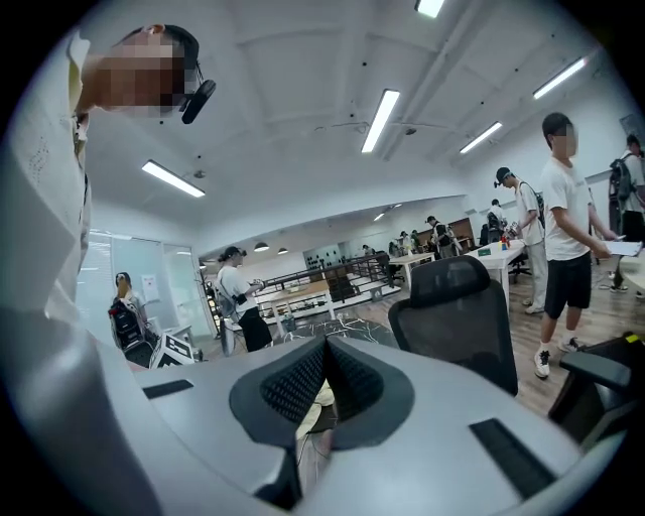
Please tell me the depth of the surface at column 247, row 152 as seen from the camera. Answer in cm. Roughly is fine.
Close to 282 centimetres.
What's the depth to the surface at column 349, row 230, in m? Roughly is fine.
Somewhere near 5.80 metres.
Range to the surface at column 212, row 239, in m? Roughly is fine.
Around 3.59 metres.
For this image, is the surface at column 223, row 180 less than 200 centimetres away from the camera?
no
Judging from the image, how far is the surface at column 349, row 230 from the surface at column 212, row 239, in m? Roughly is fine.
Best guess: 4.68 metres.
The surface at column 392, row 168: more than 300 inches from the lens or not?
no
